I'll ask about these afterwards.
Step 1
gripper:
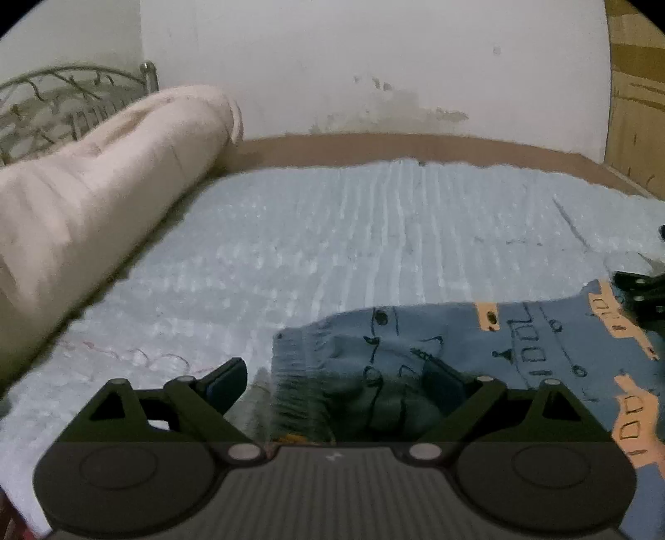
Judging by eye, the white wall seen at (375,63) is 1.019 meters from the camera.
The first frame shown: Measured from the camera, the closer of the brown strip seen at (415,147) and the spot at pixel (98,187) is the spot at pixel (98,187).
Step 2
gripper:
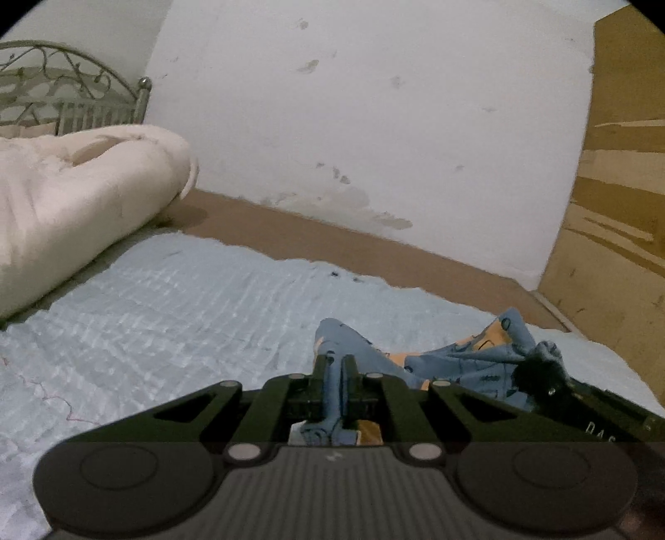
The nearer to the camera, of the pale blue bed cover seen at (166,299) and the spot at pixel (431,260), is the pale blue bed cover seen at (166,299).
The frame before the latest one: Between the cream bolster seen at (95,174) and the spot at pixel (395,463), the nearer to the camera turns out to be the spot at pixel (395,463).
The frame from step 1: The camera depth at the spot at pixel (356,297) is 0.228 meters.
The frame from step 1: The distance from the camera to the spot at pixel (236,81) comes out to 1.164 meters.
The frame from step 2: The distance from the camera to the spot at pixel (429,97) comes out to 1.111 meters.
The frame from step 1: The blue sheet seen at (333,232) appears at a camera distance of 0.327 meters.
